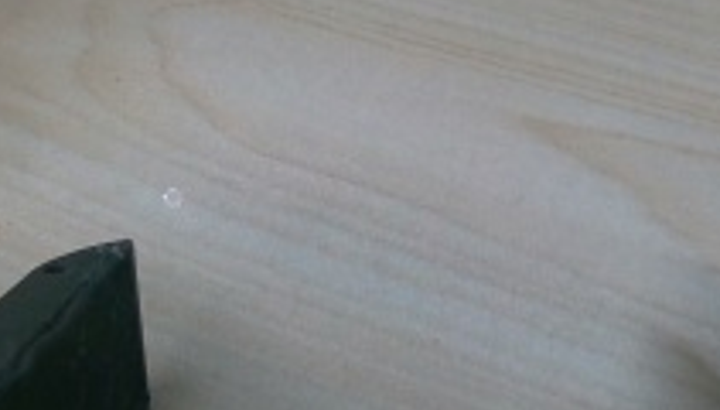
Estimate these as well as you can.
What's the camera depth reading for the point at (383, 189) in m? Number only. 0.117
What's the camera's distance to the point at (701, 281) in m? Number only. 0.107
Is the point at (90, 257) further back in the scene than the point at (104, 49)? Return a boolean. False
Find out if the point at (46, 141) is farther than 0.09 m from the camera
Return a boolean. True
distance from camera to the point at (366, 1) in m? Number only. 0.138
